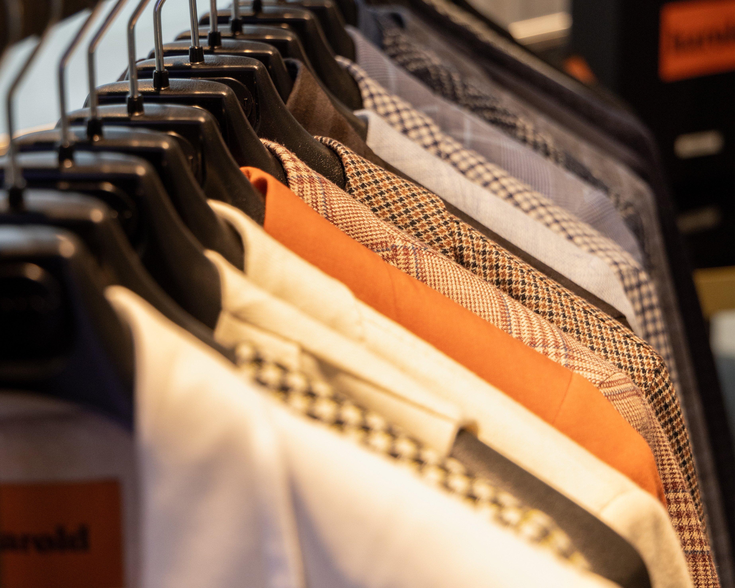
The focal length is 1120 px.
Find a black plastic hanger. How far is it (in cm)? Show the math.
Location: (163, 167)
Endpoints: (35, 131), (240, 244)
Apparent size = √((240 - 35)² + (244 - 131)²) = 234 px
Real size ≈ 9.4 cm
Depth = focal length × real size / apparent size = 1120 × 9.4 / 234 = 45.0 cm
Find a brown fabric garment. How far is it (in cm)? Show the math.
Location: (514, 311)
Endpoints: (264, 142), (716, 572)
Apparent size = √((716 - 264)² + (572 - 142)²) = 624 px
Real size ≈ 29.7 cm
Depth = focal length × real size / apparent size = 1120 × 29.7 / 624 = 53.3 cm
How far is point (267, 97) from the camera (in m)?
0.563
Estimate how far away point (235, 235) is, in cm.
45.6
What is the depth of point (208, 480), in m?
0.383
